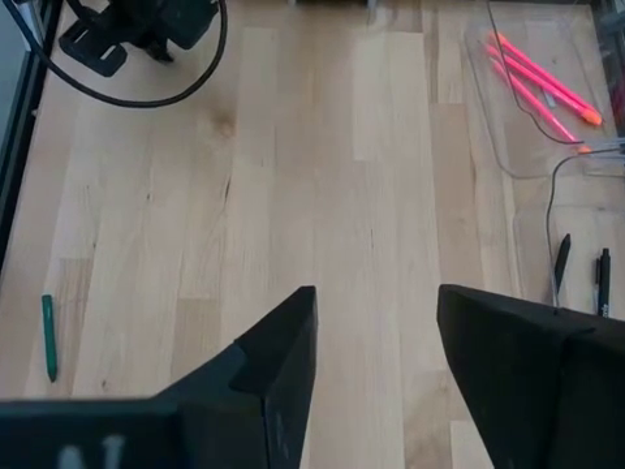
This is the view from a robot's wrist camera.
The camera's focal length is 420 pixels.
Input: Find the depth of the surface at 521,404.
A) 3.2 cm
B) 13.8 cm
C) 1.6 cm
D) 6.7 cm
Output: D)
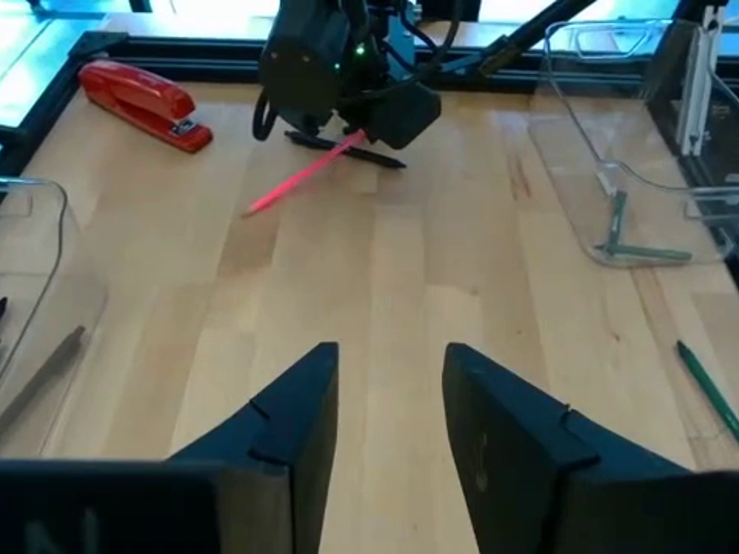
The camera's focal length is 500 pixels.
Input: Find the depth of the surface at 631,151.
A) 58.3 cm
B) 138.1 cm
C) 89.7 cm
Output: A)
